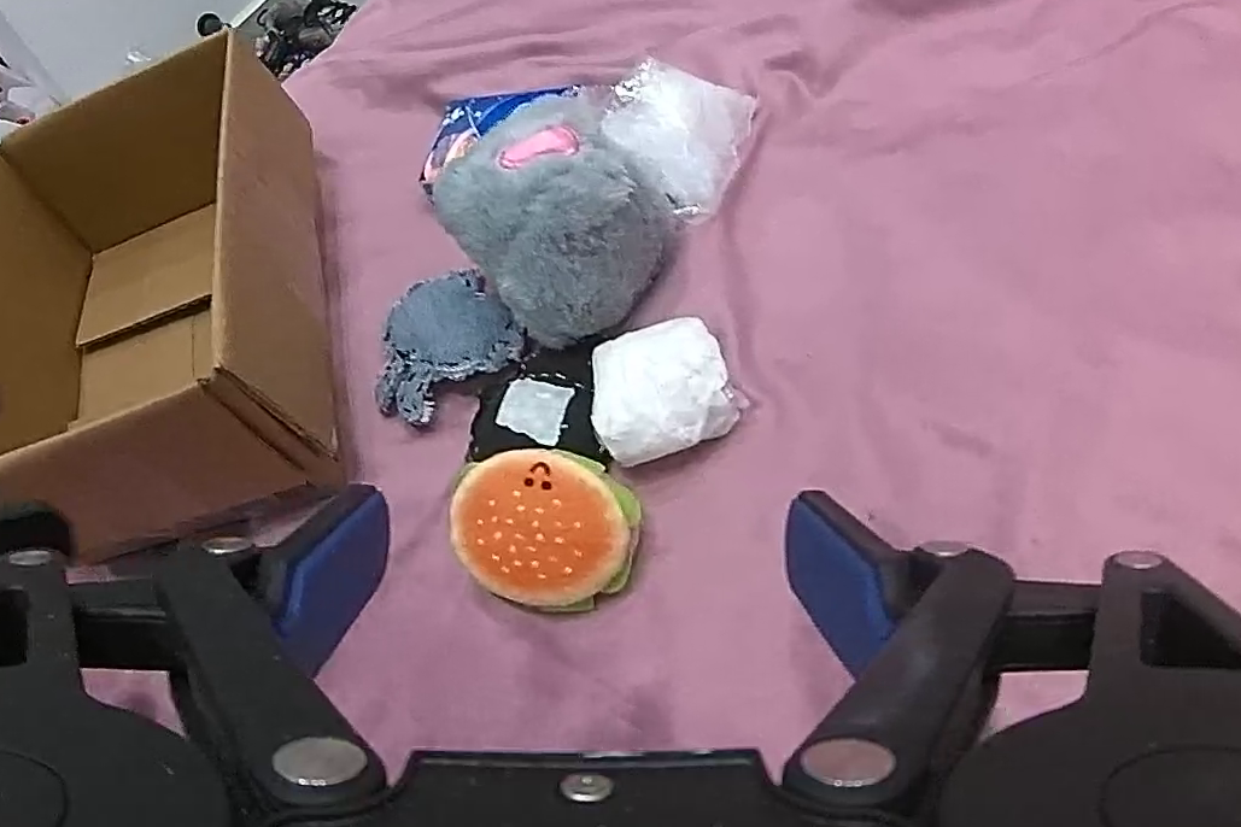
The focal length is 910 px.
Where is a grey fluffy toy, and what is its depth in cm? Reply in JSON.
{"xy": [450, 327], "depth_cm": 35.3}
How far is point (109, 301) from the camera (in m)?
0.433
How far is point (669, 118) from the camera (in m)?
0.365
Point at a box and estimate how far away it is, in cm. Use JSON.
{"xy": [141, 294], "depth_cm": 43.0}
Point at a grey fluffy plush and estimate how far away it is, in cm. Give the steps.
Position in the image: (571, 240)
Edge pixels: (492, 130), (630, 310)
Span in the image = √((630 − 492)² + (310 − 130)²) = 227 px
Real span ≈ 8.0 cm
Distance from the camera = focal length × real span / span in the image = 910 × 8.0 / 227 = 32.1 cm
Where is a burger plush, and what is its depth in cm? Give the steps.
Position in the image: (544, 528)
Edge pixels: (526, 607), (558, 451)
Span in the image = √((558 − 526)² + (607 − 451)²) = 159 px
Real span ≈ 5.1 cm
Distance from the camera = focal length × real span / span in the image = 910 × 5.1 / 159 = 29.2 cm
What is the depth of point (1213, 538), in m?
0.211
